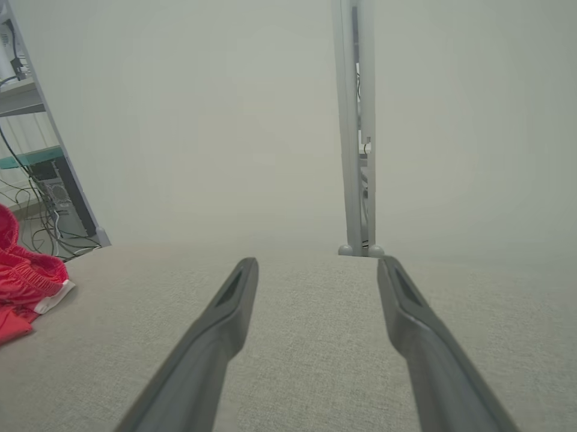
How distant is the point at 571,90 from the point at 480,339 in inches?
18.73

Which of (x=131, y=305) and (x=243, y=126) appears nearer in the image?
(x=131, y=305)

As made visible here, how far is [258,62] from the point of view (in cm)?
66.9

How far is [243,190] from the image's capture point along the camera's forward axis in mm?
815

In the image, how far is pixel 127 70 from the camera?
82.3cm

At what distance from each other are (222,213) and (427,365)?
84.6 centimetres

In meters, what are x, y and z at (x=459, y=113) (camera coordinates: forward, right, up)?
(0.541, 0.318, 0.192)

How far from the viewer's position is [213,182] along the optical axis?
33.46 inches

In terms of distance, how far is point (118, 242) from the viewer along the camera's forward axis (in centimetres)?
116.3

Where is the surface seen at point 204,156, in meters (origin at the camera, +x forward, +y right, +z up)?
(0.829, -0.225, 0.158)

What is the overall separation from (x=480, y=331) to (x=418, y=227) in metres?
0.424

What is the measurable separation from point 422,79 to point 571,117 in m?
0.257

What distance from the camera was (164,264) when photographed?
496 millimetres

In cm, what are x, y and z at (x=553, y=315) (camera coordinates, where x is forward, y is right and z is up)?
(26.5, 26.7, -9.9)

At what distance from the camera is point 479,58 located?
49.8 cm

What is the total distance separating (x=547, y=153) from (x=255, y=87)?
1.957 ft

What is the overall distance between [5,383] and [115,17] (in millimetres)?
820

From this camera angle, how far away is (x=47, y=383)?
282 mm

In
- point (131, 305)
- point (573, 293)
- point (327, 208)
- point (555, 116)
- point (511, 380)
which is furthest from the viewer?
point (327, 208)

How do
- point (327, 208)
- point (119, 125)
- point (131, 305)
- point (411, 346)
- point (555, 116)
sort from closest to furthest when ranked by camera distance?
point (411, 346)
point (131, 305)
point (555, 116)
point (327, 208)
point (119, 125)

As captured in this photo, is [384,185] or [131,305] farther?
[384,185]

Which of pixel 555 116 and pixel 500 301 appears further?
pixel 555 116

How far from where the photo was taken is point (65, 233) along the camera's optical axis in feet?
5.577
